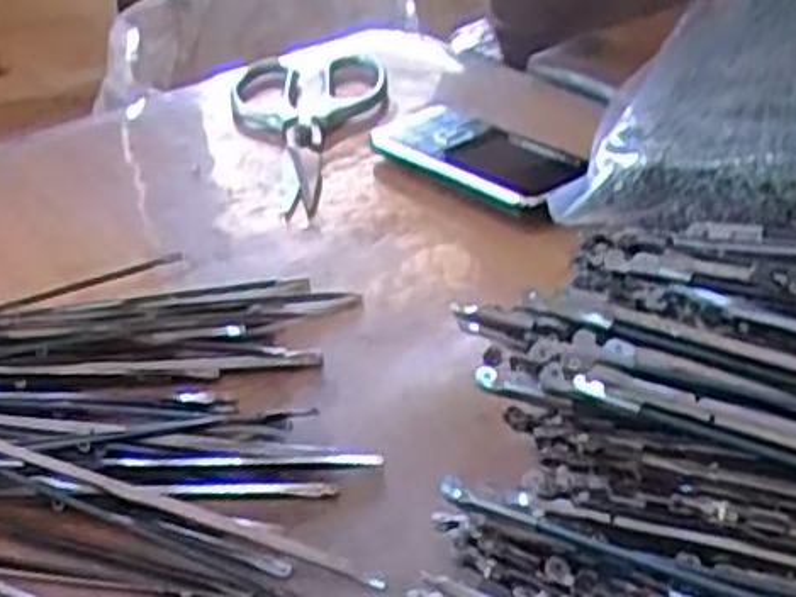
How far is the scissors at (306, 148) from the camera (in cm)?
61.9
